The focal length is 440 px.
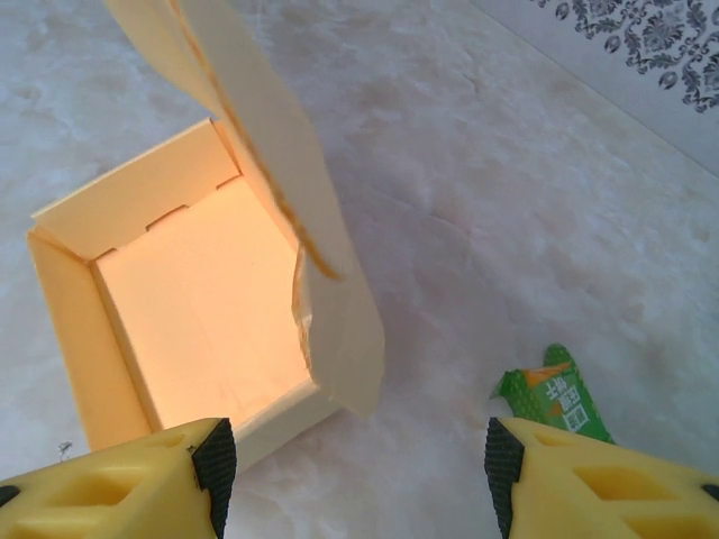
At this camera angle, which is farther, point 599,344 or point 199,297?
point 599,344

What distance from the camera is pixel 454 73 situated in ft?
1.337

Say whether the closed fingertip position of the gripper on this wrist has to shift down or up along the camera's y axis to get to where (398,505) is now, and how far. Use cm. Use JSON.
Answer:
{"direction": "down", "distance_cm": 7.2}

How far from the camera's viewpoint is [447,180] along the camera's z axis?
0.327 metres

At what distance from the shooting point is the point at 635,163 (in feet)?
1.239

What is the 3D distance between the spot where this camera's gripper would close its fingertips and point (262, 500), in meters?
0.129

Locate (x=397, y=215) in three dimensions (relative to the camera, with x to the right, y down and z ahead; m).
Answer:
(0.025, -0.040, 0.300)

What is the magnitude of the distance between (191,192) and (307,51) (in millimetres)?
203

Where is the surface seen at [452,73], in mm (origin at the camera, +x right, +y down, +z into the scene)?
(86, -186, 407)

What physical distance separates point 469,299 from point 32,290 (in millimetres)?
243

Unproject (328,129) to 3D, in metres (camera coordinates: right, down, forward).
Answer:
(-0.024, -0.110, 0.337)

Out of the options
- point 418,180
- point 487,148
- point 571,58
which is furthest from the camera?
point 571,58

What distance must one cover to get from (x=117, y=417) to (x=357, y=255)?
0.155 metres

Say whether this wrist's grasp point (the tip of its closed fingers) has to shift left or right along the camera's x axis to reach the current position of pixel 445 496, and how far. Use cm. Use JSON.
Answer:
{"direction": "right", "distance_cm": 4.0}

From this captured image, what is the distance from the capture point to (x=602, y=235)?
323 mm

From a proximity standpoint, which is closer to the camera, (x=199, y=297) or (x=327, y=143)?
(x=199, y=297)

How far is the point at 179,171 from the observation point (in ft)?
0.831

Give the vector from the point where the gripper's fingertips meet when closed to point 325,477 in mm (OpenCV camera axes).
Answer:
(-17, 59, 111)

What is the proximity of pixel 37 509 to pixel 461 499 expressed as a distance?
0.192 metres

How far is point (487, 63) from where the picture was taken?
426mm

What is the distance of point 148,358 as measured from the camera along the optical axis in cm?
21.8

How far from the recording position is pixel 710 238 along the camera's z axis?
1.115ft

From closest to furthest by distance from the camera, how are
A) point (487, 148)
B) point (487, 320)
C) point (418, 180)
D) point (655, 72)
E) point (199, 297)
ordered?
point (199, 297) → point (487, 320) → point (418, 180) → point (487, 148) → point (655, 72)

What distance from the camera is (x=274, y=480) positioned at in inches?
7.90

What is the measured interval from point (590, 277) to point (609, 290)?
14 millimetres

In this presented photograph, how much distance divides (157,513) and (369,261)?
0.222m

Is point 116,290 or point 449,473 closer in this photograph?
point 449,473
